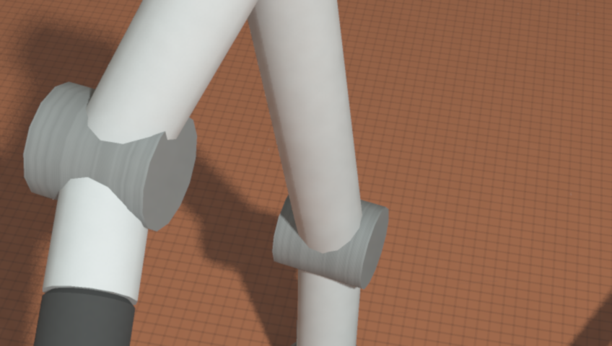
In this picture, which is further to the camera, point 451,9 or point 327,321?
point 451,9

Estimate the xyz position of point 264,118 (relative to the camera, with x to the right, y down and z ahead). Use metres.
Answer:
(-0.042, -0.055, 1.150)

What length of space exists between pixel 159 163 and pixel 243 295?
469 mm

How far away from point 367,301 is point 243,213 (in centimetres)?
15.3

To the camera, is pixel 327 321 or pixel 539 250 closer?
pixel 327 321

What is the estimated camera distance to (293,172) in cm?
66.2

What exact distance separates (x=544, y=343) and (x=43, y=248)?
0.447 meters

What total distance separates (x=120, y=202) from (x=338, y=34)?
0.139m

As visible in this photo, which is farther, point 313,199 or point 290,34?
point 313,199

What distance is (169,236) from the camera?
1.032 m

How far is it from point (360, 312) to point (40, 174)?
1.584 feet

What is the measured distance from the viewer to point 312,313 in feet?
2.646

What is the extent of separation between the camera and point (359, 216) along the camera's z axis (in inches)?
28.98

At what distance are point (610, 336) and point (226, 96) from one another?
456 millimetres

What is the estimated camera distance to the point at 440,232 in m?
1.041

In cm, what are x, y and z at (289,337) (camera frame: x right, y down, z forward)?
(-1.4, 13.8, 95.2)

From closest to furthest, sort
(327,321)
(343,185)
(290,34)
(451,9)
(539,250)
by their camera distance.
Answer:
(290,34), (343,185), (327,321), (539,250), (451,9)

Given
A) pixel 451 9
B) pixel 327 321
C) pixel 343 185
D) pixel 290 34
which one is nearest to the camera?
pixel 290 34

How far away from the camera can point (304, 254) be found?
756 mm

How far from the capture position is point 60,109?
0.535 meters

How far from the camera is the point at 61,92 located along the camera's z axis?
0.544 meters

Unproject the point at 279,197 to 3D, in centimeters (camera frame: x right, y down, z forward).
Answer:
(-2.5, 2.3, 107.0)

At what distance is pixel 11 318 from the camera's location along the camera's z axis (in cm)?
96.1
